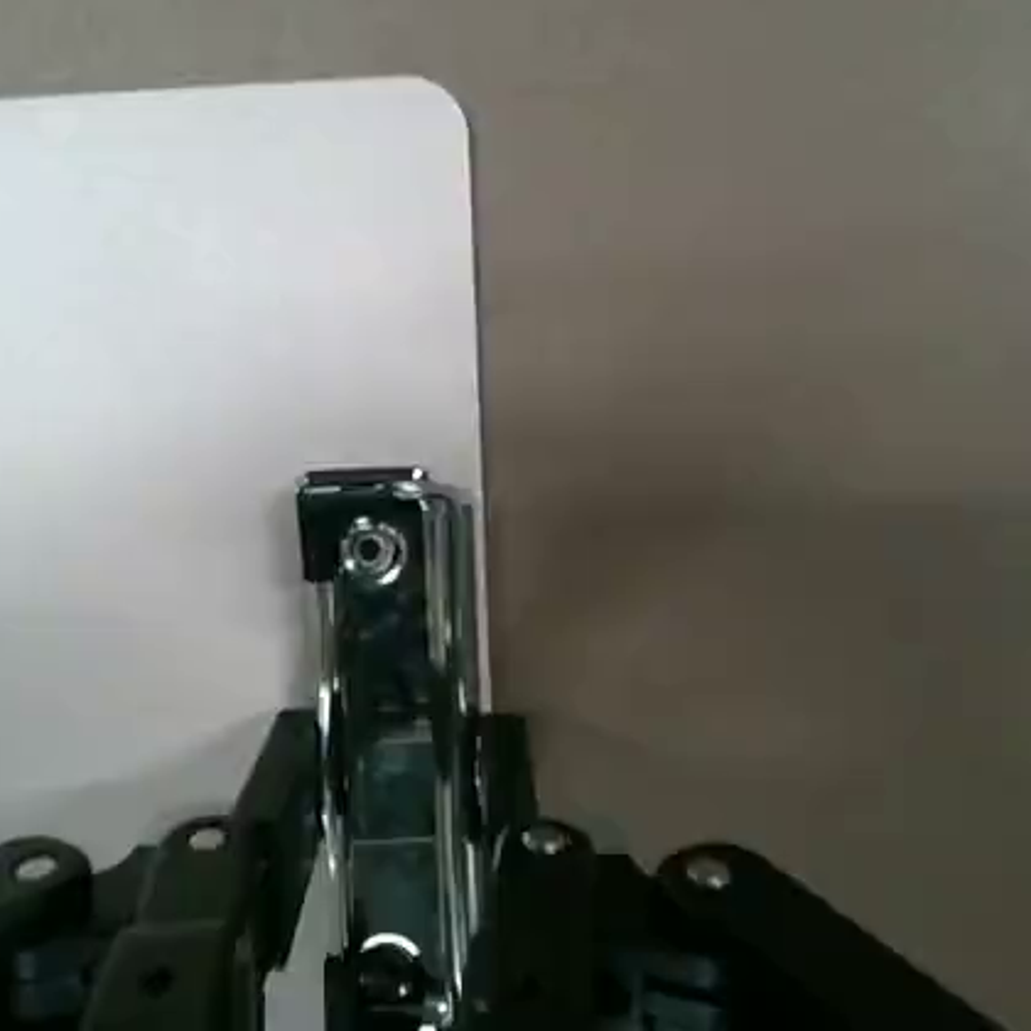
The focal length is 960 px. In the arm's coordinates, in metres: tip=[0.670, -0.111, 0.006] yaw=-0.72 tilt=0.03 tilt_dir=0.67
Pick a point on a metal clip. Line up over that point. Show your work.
Metal clip: at (391, 649)
Going straight down, the gripper lands at: (405, 764)
Gap right in the picture ≈ -0.001 m
Gap up in the picture ≈ 0.023 m
Picture right, in the arm's axes = (cos(yaw), sin(yaw)) = (cos(-0.72), sin(-0.72)) = (0.752, -0.659)
Picture up, in the arm's axes = (-sin(yaw), cos(yaw)) = (0.659, 0.752)
Move = gap right × picture right + gap up × picture up = -0.001 × (0.752, -0.659) + 0.023 × (0.659, 0.752) = (0.014, 0.018) m
Goal = tip + move = (0.670, -0.111) + (0.014, 0.018) = (0.684, -0.093) m
Length of the move = √(0.014² + 0.018²) = 0.023 m
Lined up to begin with (within 0.02 m)? 0.023 ≥ 0.02, so no
